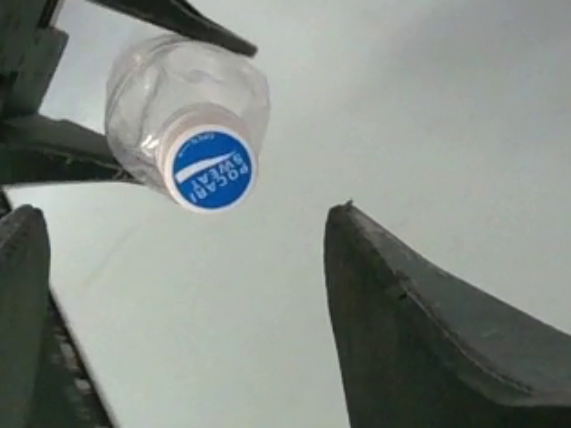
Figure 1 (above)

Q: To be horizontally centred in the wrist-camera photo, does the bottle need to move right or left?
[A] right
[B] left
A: A
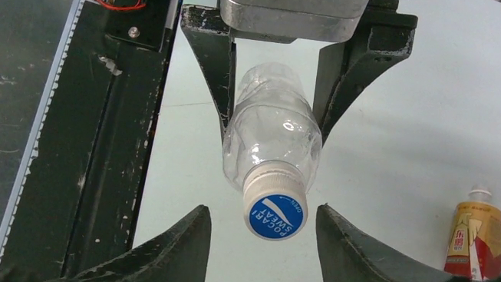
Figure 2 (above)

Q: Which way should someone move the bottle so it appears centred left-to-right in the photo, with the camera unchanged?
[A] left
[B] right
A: A
